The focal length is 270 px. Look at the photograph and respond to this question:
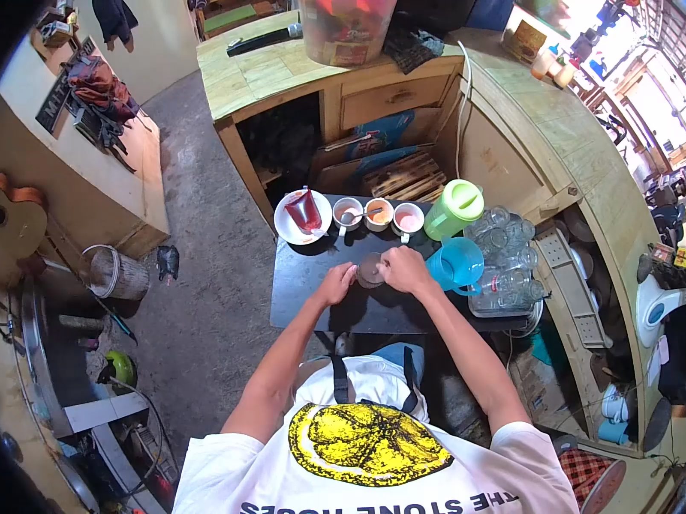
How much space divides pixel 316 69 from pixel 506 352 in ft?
5.019

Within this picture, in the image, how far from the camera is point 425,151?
948 mm

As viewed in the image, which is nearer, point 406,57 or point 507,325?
point 406,57

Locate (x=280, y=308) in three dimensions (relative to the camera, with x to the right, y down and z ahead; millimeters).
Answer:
(-171, 139, 693)

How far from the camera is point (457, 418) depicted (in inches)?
48.84

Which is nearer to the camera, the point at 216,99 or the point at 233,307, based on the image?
the point at 216,99

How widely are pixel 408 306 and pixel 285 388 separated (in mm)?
418

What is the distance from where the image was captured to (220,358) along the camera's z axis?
125.7cm

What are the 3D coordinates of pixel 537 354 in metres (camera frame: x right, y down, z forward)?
(1.124, 0.579, 1.152)

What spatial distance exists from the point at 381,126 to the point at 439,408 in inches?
60.18

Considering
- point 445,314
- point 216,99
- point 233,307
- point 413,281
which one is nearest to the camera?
point 445,314

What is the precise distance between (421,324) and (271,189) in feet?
2.111

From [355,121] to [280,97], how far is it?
0.278 metres

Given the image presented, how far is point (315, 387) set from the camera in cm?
42.0

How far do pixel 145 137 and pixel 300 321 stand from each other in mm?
1835

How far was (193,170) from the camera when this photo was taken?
1599mm

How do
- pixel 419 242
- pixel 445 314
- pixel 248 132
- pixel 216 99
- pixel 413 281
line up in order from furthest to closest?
1. pixel 419 242
2. pixel 248 132
3. pixel 216 99
4. pixel 413 281
5. pixel 445 314

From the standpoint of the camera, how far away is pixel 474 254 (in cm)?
56.6

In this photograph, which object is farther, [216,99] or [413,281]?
[216,99]

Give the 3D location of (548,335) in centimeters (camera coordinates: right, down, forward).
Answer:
(117.8, 45.8, 113.3)

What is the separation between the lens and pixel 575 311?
693 mm

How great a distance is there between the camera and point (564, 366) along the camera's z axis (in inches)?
42.66

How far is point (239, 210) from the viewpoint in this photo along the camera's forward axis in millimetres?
1505
